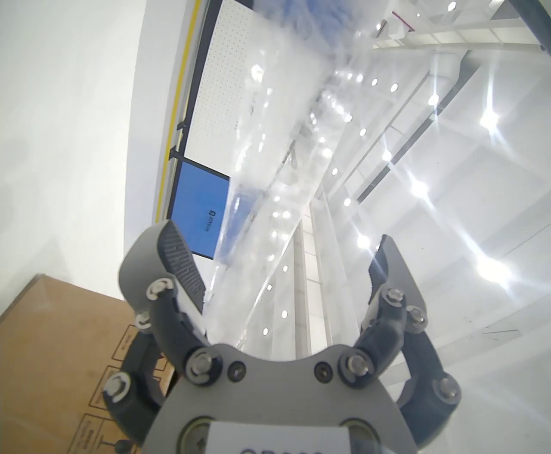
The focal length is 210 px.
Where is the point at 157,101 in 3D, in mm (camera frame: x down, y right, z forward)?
(-955, -940, 1501)

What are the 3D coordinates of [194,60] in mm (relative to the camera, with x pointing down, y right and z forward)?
(-1475, -768, 1744)

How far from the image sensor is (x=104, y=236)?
29.7 cm

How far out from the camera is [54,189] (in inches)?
7.03

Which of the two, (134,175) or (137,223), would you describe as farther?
(137,223)

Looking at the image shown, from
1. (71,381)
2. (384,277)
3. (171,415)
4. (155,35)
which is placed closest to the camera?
(171,415)

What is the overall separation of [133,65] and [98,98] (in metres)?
0.06

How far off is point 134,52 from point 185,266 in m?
0.25

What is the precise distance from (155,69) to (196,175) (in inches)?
44.87

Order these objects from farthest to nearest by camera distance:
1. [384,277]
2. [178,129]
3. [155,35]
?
[178,129] > [155,35] > [384,277]

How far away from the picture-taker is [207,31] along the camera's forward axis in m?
1.56

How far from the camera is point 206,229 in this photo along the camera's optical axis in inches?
110.17

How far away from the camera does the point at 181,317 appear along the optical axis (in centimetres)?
7.5

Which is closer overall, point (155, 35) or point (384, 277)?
point (384, 277)

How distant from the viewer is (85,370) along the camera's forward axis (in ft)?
0.56

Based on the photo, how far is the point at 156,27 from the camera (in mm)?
1105

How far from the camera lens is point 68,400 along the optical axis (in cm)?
15.1

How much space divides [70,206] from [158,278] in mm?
222

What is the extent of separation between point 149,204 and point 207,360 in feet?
8.47

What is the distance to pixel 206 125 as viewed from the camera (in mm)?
2012

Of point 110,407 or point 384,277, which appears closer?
point 110,407

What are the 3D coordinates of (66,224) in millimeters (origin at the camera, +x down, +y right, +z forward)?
(-3, -235, 212)

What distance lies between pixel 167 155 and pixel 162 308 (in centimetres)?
248.1
